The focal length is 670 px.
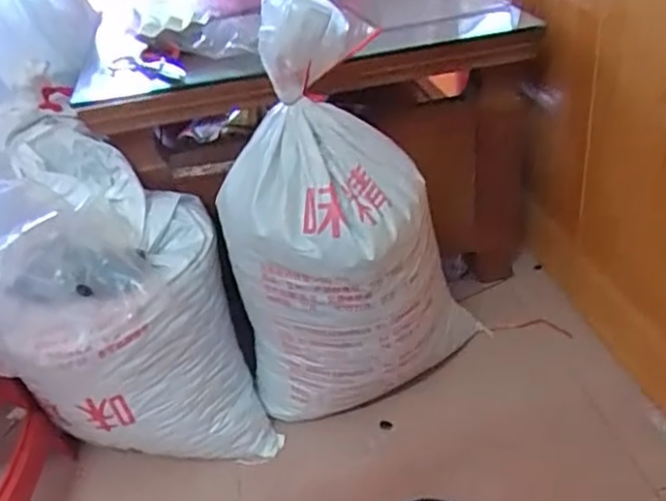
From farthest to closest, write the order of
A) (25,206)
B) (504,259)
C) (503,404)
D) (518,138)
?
(504,259) > (518,138) > (503,404) > (25,206)

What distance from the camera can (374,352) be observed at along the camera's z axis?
0.983m

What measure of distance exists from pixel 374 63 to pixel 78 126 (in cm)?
45.5

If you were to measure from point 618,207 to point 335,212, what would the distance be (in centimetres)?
60.5

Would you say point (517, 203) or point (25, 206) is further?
point (517, 203)

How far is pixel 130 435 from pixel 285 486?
24.6 centimetres

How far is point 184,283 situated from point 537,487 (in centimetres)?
58.7

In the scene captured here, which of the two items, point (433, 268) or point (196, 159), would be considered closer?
point (433, 268)

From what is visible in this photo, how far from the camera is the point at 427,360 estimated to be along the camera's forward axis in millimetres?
1086

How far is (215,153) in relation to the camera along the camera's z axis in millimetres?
1109

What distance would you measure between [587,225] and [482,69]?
402 mm

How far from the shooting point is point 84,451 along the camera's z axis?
105.5 centimetres

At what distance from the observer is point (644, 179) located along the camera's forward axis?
43.87 inches

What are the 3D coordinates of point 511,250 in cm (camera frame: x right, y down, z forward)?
(37.4, 0.0, 138.5)

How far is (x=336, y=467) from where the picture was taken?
3.341ft

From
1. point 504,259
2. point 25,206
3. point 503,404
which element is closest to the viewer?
point 25,206

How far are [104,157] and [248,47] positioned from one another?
0.273 meters

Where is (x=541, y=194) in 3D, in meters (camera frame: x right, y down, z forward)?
(0.407, -0.109, 1.289)

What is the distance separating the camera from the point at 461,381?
1096 millimetres

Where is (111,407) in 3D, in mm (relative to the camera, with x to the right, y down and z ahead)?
(-316, 225, 959)

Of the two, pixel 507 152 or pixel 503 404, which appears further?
pixel 507 152

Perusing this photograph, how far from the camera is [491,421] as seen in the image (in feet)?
3.346

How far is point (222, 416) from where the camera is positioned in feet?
3.358
